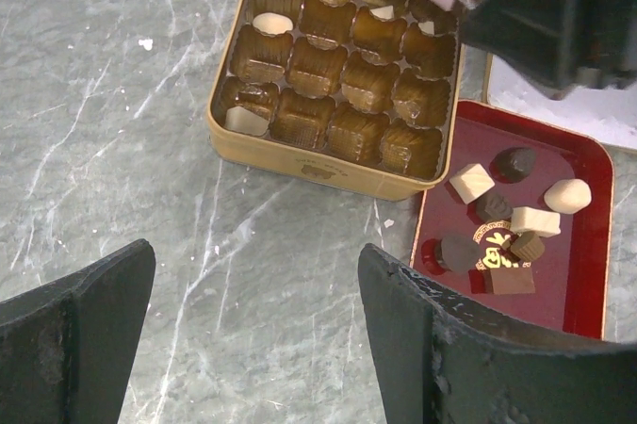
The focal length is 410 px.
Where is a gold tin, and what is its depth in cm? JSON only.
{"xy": [382, 103], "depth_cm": 33.5}
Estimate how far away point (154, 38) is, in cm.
35.5
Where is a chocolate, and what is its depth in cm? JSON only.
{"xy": [514, 160], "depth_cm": 34.9}
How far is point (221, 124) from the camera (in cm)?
30.6
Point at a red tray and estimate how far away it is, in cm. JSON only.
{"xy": [564, 306], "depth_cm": 34.5}
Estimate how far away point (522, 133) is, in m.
0.37
